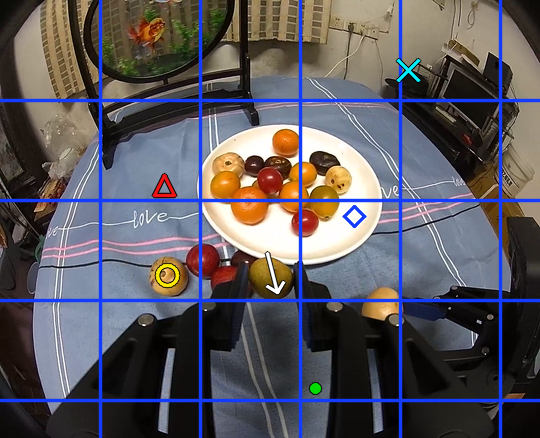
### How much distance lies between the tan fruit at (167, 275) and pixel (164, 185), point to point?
16.1 centimeters.

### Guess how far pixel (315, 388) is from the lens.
15.1 centimeters.

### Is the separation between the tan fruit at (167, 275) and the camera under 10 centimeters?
No.

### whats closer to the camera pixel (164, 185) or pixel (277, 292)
Pixel (277, 292).

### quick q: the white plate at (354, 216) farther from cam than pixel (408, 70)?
No.

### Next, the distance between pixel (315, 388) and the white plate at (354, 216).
21.9 centimeters.

